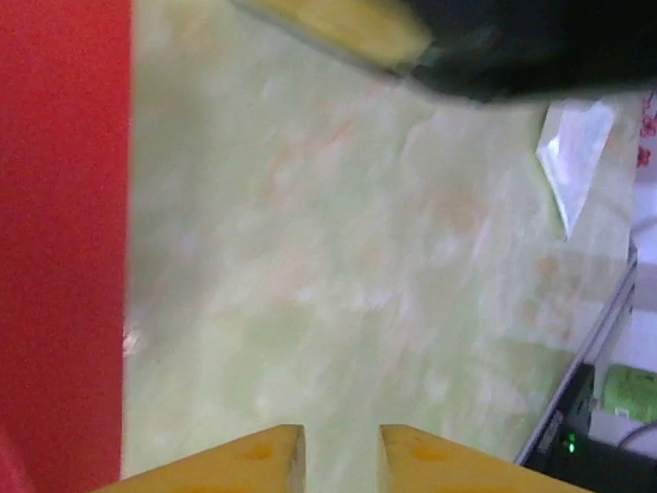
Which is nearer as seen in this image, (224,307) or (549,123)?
(224,307)

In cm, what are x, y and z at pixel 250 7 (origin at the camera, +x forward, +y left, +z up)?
(10.5, 1.5, 4.6)

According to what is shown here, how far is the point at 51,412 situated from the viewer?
93 mm

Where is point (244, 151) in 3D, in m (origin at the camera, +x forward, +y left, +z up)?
(0.121, 0.018, 0.021)

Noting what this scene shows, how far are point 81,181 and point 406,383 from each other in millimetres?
142

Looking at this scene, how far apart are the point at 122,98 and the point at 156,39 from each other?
1.3 centimetres

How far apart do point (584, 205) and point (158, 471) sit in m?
0.369

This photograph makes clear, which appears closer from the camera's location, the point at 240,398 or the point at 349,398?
the point at 240,398

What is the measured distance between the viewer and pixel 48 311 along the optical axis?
0.090 meters

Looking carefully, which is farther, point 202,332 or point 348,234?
point 348,234

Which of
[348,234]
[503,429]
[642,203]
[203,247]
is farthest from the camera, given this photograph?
[642,203]

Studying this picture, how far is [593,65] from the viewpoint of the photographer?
0.246 feet

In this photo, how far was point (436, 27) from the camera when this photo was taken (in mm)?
71

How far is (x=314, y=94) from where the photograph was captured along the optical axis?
13.7 cm

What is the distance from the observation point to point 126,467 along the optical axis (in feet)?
0.356

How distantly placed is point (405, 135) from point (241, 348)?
8.7cm

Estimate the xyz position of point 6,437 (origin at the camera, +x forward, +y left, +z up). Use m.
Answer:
(0.087, 0.051, -0.030)

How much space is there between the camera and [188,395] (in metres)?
0.118

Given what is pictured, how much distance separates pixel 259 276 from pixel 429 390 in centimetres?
11.3

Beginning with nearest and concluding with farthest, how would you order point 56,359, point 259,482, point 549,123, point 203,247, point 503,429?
1. point 259,482
2. point 56,359
3. point 203,247
4. point 549,123
5. point 503,429

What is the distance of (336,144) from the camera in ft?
0.482

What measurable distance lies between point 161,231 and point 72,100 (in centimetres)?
2.9

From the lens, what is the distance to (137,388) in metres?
0.108
